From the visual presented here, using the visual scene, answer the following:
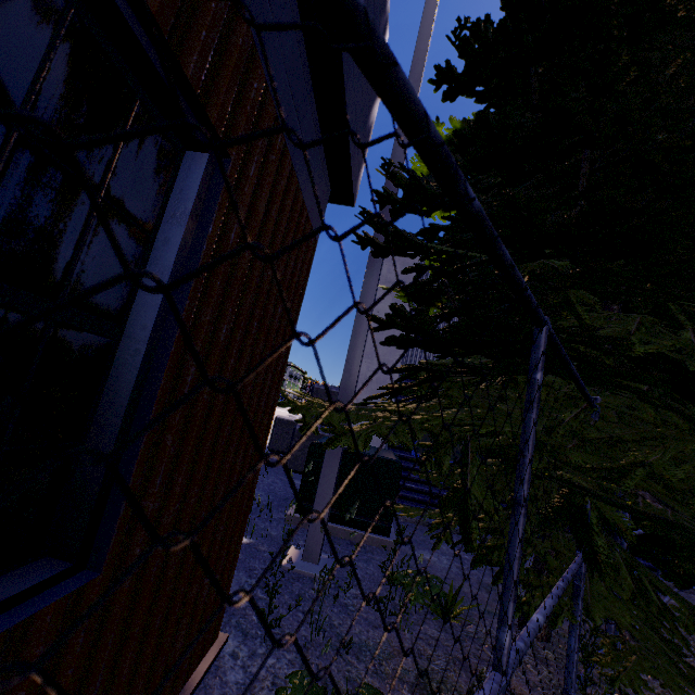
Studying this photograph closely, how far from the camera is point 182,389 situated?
1.33 metres

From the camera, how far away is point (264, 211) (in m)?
1.73

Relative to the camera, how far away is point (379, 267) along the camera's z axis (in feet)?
13.6

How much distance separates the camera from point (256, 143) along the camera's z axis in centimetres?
152

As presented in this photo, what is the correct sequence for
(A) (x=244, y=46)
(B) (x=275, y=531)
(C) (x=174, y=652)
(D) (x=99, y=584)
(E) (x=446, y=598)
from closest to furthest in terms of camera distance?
1. (D) (x=99, y=584)
2. (A) (x=244, y=46)
3. (C) (x=174, y=652)
4. (E) (x=446, y=598)
5. (B) (x=275, y=531)

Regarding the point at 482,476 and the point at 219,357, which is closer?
the point at 219,357

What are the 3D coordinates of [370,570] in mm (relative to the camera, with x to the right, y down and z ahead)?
(255, 2435, 3791)

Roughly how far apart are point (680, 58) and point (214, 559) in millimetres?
4307

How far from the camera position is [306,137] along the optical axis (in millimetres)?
2123

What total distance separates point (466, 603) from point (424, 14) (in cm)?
732

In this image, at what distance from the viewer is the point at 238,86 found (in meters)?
1.29

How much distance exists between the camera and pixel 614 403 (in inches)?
105

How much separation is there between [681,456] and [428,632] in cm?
237

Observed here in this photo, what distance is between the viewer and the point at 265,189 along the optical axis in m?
1.69

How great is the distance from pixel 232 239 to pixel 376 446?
539 cm

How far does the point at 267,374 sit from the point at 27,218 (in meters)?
1.57

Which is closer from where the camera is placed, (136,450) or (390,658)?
(136,450)

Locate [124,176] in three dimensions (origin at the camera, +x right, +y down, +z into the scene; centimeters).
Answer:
(-67, -52, 105)

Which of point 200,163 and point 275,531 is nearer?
point 200,163

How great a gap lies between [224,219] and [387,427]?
7.89ft

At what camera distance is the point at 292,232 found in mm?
2217

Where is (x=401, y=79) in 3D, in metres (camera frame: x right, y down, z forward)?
(0.07, -0.33, 0.43)

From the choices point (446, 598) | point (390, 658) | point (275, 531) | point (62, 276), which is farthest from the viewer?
point (275, 531)
